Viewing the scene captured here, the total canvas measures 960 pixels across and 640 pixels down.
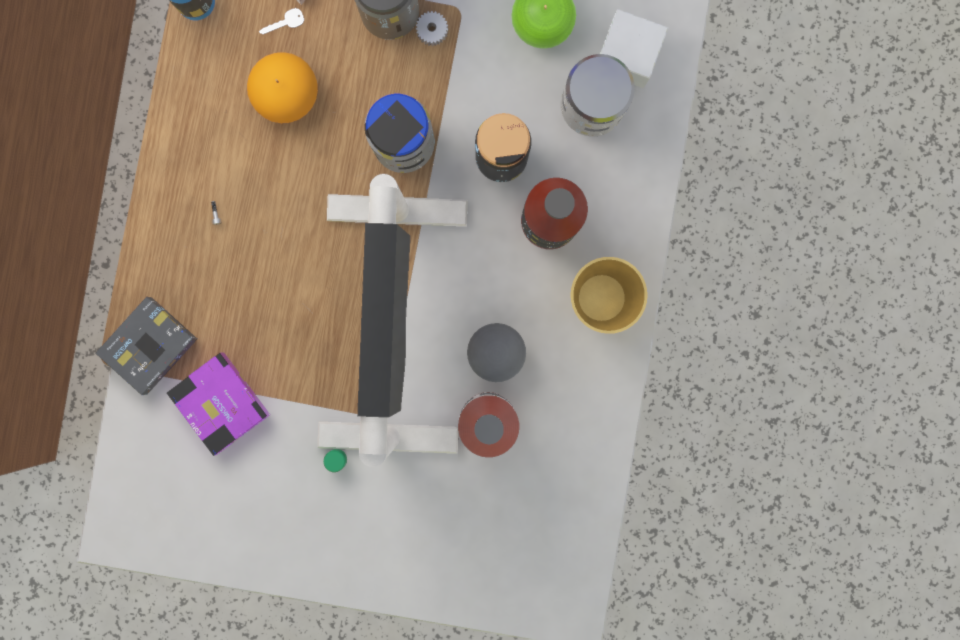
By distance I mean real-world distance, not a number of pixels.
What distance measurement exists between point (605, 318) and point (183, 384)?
485 millimetres

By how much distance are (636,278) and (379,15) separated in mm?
397

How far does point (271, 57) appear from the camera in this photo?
1.548 metres

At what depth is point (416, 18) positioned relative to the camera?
1590 mm

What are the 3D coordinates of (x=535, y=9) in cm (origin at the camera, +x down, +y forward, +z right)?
(-34.3, 154.4, 6.1)

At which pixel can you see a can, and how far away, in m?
[597,94], 1.498 m

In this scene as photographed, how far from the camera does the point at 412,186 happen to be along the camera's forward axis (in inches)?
63.23

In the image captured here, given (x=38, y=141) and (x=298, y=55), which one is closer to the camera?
(x=298, y=55)

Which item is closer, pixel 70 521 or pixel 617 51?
pixel 617 51

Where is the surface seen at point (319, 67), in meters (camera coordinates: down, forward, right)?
(-0.291, 1.609, -0.185)

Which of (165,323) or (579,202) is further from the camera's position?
(165,323)

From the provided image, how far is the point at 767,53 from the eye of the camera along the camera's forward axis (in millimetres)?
2526

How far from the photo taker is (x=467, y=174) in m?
1.607

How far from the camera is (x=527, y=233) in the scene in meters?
1.554

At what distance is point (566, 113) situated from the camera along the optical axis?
61.49 inches

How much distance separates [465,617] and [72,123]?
115.2 cm

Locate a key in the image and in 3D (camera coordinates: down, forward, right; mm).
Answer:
(288, 20), at (-344, 1606, -220)

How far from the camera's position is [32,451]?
7.765 feet

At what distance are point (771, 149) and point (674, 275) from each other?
288 mm
